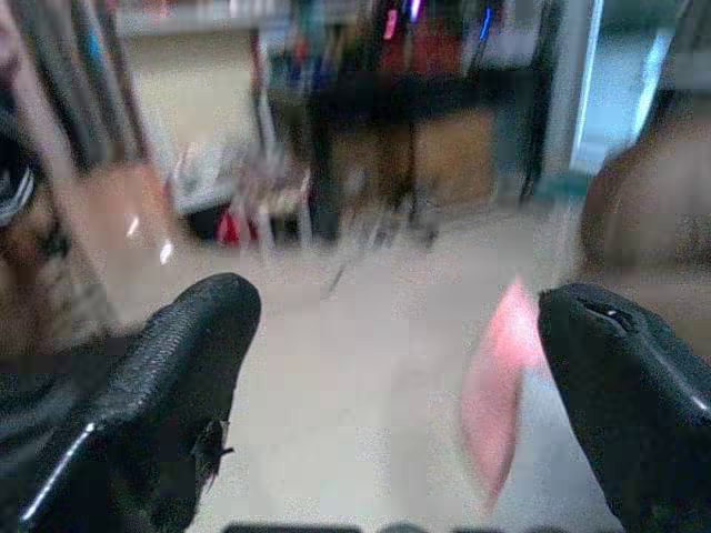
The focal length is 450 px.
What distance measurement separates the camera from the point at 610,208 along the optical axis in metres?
0.947

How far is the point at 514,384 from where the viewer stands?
84.9cm

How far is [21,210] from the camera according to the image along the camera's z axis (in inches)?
46.72

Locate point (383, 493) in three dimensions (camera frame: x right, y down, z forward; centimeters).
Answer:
(4.8, 50.3, 99.1)

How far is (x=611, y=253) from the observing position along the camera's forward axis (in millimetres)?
966

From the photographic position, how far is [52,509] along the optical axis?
116mm

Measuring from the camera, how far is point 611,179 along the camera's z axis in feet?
3.132

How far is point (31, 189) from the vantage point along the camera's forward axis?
120.5cm

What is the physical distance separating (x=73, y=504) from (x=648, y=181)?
107.4 cm

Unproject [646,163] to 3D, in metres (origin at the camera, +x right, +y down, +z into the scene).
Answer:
(0.587, -0.208, 0.937)

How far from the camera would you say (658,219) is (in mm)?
940

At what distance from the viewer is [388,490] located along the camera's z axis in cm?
99.8

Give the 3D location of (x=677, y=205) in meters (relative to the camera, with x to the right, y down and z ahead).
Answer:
(0.651, -0.121, 0.937)
